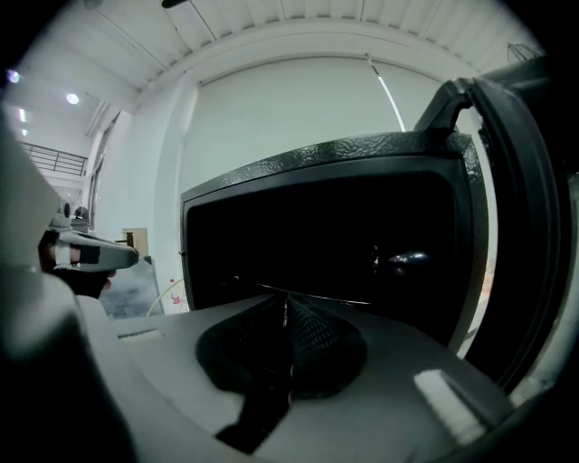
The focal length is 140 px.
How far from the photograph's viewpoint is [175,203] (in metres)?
0.938

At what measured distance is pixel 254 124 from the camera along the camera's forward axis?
32.06 inches

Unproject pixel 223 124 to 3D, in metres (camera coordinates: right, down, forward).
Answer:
(-0.492, -0.809, 0.865)

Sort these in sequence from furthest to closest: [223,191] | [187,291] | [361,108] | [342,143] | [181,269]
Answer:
[181,269] → [361,108] → [187,291] → [223,191] → [342,143]

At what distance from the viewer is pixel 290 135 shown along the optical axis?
2.517ft

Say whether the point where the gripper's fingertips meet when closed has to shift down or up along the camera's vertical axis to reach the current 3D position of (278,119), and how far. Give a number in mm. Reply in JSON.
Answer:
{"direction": "up", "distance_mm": 780}

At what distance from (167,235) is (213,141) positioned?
814mm

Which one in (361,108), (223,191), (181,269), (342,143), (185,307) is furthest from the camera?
(181,269)

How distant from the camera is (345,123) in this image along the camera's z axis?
700mm

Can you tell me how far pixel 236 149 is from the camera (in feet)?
2.756

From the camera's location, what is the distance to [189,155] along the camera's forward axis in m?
0.930

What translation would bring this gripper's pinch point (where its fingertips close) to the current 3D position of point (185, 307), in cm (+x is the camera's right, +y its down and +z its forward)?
(-72.2, 52.4, 66.6)

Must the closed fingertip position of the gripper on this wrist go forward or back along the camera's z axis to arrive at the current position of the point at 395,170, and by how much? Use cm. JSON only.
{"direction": "back", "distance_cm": 3.2}

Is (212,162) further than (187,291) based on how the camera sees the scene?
Yes

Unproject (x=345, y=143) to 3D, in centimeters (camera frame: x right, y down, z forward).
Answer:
(4.4, -6.4, 8.9)

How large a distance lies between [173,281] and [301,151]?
1.269m

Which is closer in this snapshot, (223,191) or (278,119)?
(223,191)

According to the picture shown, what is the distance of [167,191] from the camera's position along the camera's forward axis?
2.830 feet

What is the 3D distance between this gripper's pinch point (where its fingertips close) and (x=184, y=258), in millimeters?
204

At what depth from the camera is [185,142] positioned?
946mm

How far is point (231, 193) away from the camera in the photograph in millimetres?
145

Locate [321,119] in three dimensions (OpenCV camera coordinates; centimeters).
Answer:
(22.3, -69.0, 72.8)

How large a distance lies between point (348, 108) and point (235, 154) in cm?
82.6

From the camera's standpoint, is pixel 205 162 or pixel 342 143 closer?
pixel 342 143

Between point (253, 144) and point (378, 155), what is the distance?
3.071ft

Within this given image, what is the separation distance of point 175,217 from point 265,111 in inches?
42.42
